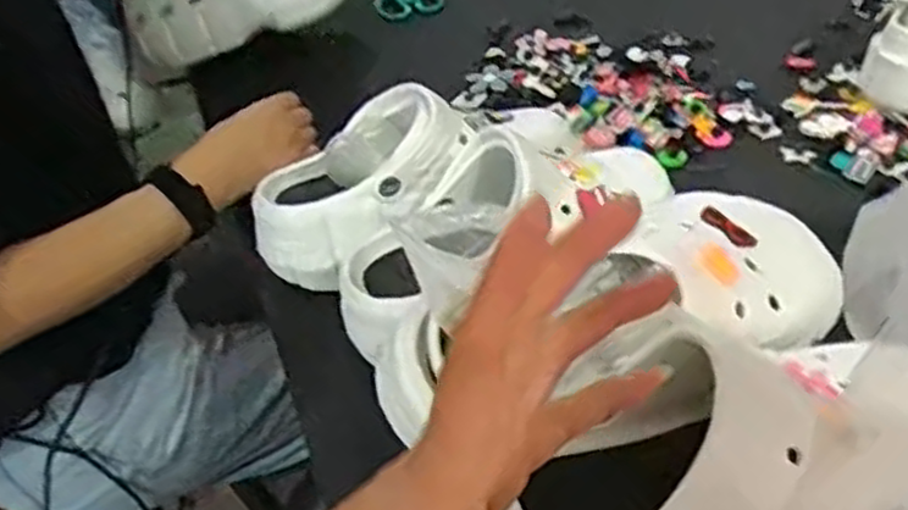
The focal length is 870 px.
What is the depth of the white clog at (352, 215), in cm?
65.1
